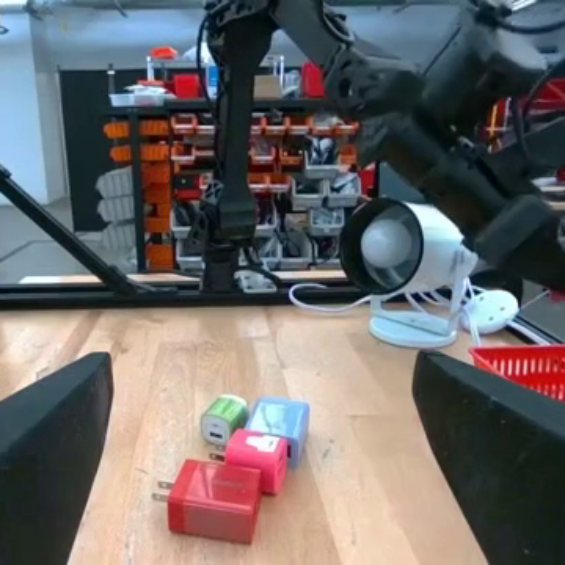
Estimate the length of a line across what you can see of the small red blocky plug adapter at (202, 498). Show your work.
True span ≈ 5.6 cm
Edges: (169, 494), (257, 507)
Span in the image = √((257 − 169)² + (507 − 494)²) = 89 px
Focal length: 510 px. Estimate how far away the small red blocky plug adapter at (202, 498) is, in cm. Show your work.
Depth = focal length × true span / span in the image = 510 × 5.6 / 89 = 32.1 cm
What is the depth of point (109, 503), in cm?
35.1
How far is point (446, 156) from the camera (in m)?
0.410
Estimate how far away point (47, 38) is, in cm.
449.0
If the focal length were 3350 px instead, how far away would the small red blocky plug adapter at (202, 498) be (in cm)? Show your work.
Depth = focal length × true span / span in the image = 3350 × 5.6 / 89 = 210.8 cm
